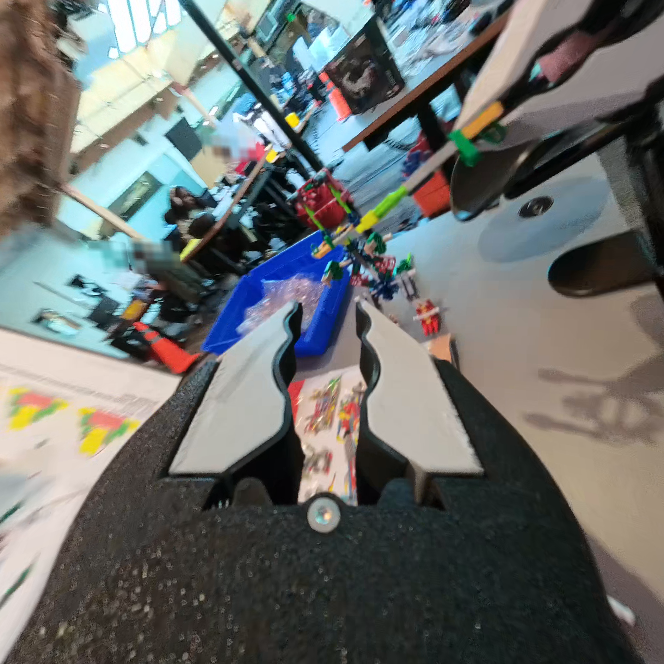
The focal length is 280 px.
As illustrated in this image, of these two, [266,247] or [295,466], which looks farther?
[266,247]

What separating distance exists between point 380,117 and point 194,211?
2.278m

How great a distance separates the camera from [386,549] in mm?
47

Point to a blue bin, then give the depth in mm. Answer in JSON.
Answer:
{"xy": [321, 332], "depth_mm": 456}

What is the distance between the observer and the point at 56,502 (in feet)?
0.863

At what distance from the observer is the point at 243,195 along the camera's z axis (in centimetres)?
242.1

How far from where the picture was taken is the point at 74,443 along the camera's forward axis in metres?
0.296

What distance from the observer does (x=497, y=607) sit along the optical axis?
0.135 feet

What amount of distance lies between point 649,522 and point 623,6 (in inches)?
10.27

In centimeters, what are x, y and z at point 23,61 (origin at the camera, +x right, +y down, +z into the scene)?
(-402.5, -353.1, 367.1)

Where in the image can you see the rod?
(423,172)

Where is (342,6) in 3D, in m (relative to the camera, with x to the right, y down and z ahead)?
(0.050, -1.654, 1.446)

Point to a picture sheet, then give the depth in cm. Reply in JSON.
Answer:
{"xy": [329, 416], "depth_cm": 38.1}

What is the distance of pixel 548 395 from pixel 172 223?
3.489 meters

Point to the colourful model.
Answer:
(361, 252)

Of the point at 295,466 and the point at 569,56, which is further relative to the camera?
the point at 295,466

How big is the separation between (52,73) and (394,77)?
5.368 m

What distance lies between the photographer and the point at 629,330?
22.5cm

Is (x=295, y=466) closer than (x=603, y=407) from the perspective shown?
No

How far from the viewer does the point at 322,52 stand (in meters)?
4.419

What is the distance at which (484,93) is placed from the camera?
12.0 cm
